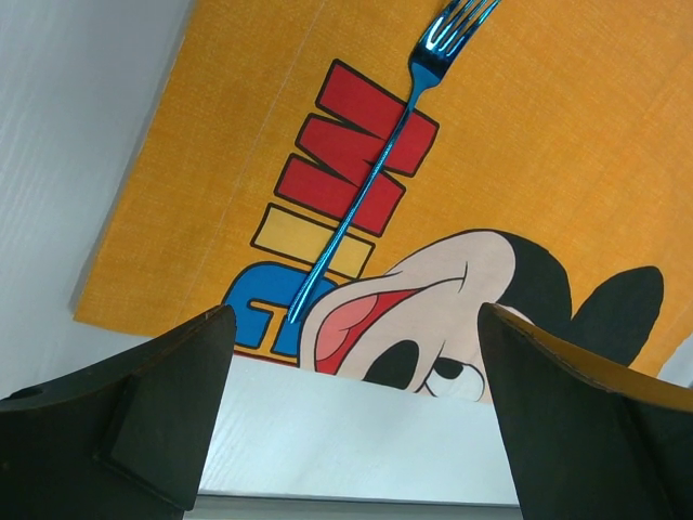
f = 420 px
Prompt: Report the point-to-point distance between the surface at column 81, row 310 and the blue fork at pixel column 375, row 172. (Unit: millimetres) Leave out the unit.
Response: 172

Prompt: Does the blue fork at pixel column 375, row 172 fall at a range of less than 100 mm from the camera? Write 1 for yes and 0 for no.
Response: 0

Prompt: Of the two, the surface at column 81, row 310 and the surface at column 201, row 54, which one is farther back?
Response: surface at column 81, row 310

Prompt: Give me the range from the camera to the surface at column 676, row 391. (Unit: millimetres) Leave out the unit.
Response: 73

